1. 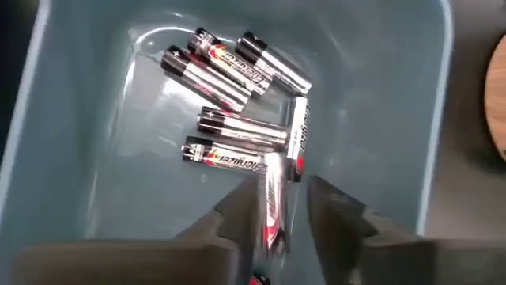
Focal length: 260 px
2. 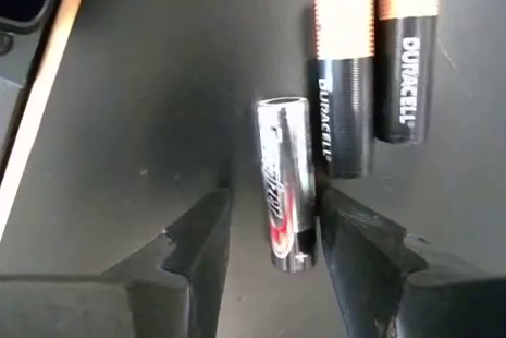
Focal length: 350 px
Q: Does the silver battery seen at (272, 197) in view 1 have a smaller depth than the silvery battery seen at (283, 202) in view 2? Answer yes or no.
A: No.
